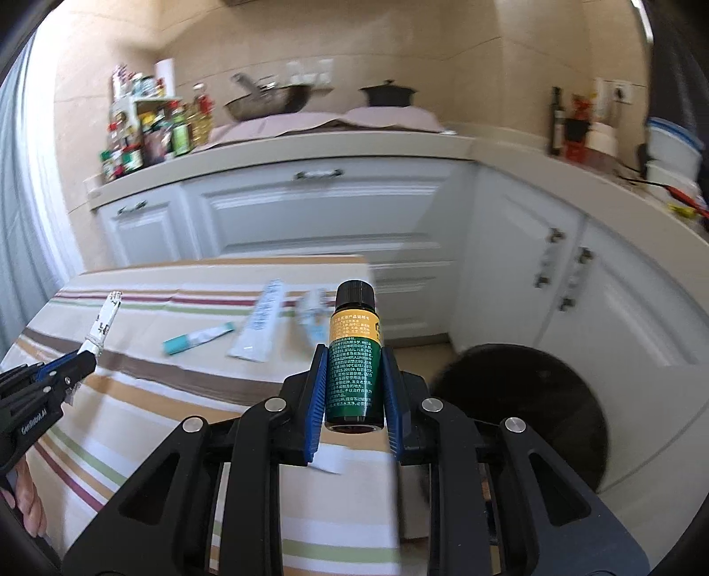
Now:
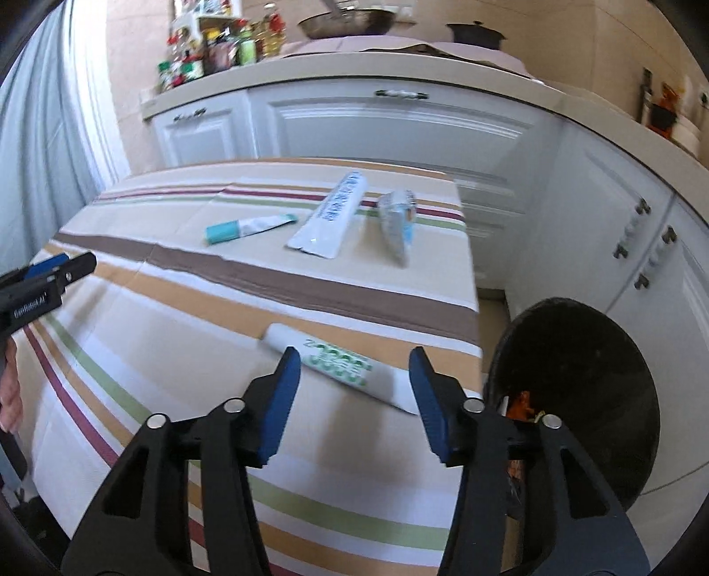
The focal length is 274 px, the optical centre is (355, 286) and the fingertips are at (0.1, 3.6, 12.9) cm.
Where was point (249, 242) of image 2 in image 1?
[199, 352]
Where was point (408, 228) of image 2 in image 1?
[320, 329]
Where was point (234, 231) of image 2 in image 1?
[186, 344]
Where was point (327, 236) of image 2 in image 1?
[258, 344]
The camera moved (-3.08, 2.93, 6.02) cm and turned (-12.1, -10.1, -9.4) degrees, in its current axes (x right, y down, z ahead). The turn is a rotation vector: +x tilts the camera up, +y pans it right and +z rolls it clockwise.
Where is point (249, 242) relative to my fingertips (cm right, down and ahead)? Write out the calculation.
Same point in image 1: (199, 352)
Lens distortion: too large to triangulate
Depth ≈ 23.3 cm
Right of the camera ≈ -9.7 cm
Down from the camera ≈ -3.9 cm
Offset = (right, down, depth) - fingertips = (-9.7, -3.9, 23.3) - (0.1, 3.6, 12.9) = (-9.8, -7.5, 10.4) cm
Is that point where the fingertips would close? no
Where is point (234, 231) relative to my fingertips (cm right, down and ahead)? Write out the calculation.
Same point in image 1: (186, 344)
Lens distortion: too large to triangulate
Depth ≈ 23.1 cm
Right of the camera ≈ -11.1 cm
Down from the camera ≈ -5.0 cm
Offset = (right, down, depth) - fingertips = (-11.1, -5.0, 23.1) - (0.1, 3.6, 12.9) = (-11.2, -8.6, 10.2) cm
Is that point where the fingertips would close? no
